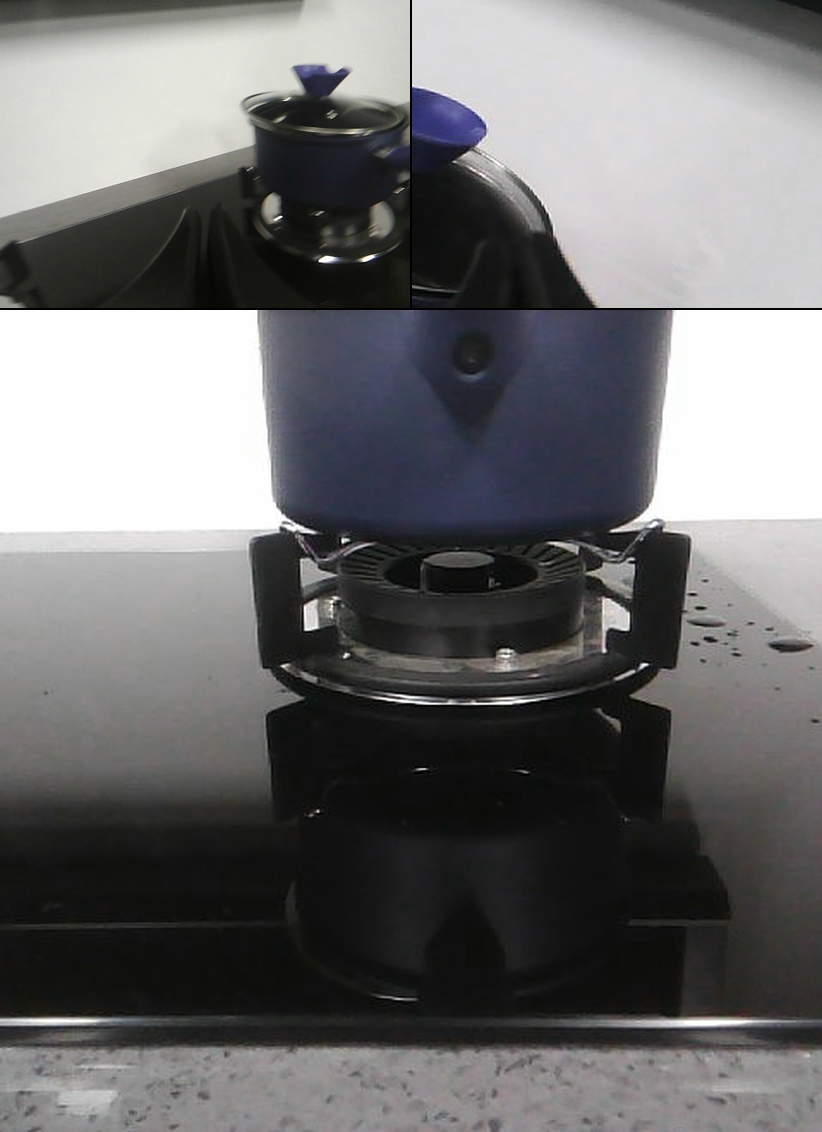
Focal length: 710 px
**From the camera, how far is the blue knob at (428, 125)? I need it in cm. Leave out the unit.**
38.0

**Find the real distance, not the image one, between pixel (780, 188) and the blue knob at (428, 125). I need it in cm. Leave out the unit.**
29.8

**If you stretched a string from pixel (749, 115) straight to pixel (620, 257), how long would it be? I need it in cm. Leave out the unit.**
16.4

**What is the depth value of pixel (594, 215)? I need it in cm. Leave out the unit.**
62.5

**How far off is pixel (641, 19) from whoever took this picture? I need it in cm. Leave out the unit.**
58.3

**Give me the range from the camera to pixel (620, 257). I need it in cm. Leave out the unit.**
62.4

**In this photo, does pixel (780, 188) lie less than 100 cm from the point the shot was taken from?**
Yes

